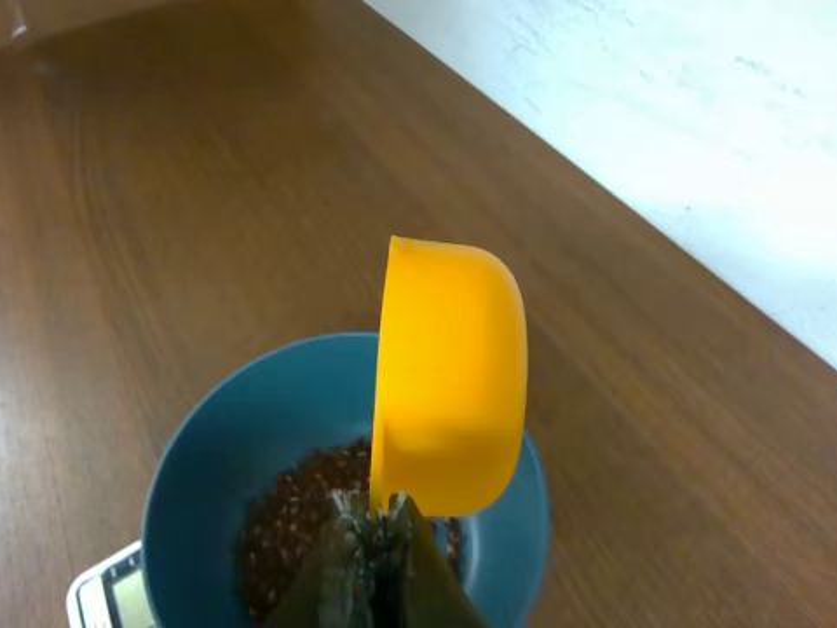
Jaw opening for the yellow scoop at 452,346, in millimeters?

30 mm

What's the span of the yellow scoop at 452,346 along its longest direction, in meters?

0.056 m

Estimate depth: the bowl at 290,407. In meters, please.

0.303 m

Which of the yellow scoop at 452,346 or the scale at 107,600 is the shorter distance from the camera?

the yellow scoop

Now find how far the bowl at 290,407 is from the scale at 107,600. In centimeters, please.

13.9 cm

